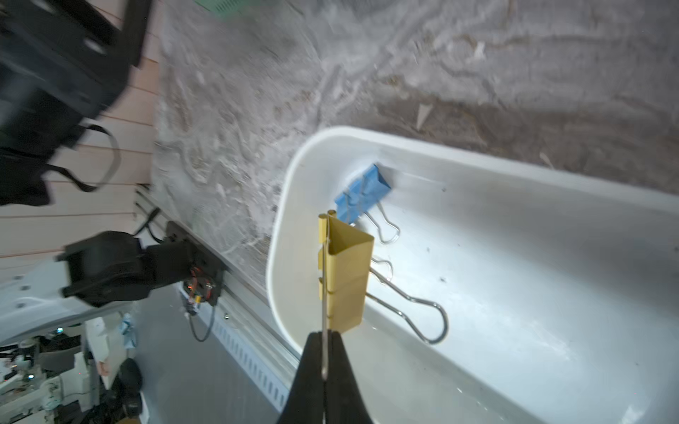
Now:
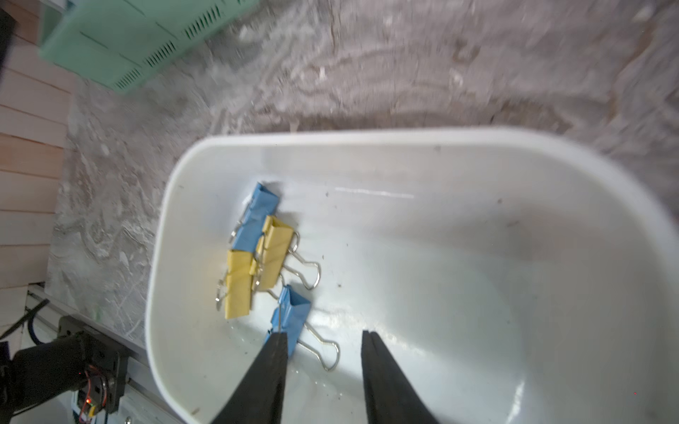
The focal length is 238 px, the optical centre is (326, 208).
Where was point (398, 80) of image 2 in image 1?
[592, 86]
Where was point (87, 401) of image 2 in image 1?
[192, 290]
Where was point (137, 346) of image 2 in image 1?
[232, 264]
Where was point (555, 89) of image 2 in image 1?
out of view
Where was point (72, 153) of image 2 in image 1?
[167, 72]
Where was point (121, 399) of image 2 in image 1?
[219, 298]
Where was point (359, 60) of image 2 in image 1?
[540, 43]
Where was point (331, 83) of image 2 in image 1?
[489, 67]
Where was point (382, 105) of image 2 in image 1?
[555, 114]
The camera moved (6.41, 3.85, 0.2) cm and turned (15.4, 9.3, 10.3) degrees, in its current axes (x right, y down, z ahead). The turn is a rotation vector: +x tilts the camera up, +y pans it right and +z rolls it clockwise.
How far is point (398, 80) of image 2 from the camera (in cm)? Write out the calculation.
In image 1: (592, 86)
Lens distortion: small, but non-square pixels can throw off triangulation
Depth by eye: about 16.9 cm
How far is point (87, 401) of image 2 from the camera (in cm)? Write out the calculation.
In image 1: (192, 290)
Lens distortion: small, but non-square pixels can throw off triangulation
Depth by eye: about 30.9 cm
